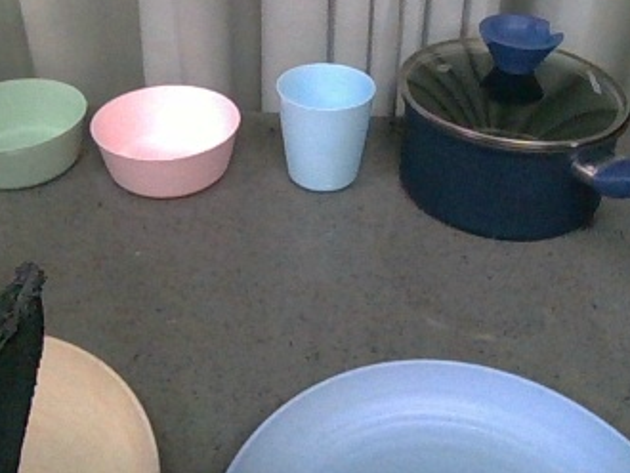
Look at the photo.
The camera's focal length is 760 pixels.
> If the hand keeps moving straight where it points, how far until the fingertips are level with the light blue plate at pixel 430,470? Round it. Use a full sentence.
The gripper's remaining advance to be level with the light blue plate at pixel 430,470 is 17 cm.
> Is the light blue plate at pixel 430,470 on the gripper's right or left side? Use a full sentence.
The side of the gripper that the light blue plate at pixel 430,470 is on is the right.
> How much higher or lower than the tool line is the light blue plate at pixel 430,470, as seen by the wrist camera? Round it. Use a full sentence.
In the tool frame, the up-or-down offset from the tool line to the light blue plate at pixel 430,470 is 27 cm down.
